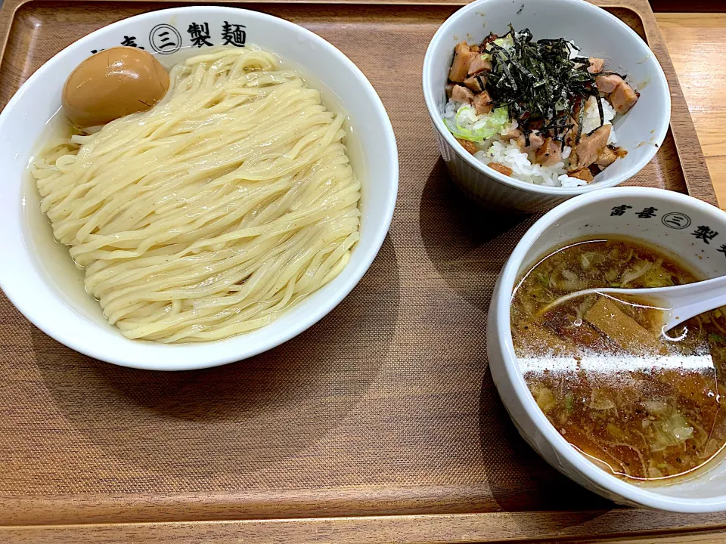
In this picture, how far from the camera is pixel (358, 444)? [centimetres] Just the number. 29.1
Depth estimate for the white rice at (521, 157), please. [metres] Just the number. 0.316
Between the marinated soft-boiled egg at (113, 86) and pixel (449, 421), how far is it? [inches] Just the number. 9.2
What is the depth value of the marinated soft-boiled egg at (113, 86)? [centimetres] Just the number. 30.4
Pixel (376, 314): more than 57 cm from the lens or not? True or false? false
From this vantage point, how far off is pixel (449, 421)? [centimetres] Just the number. 29.8
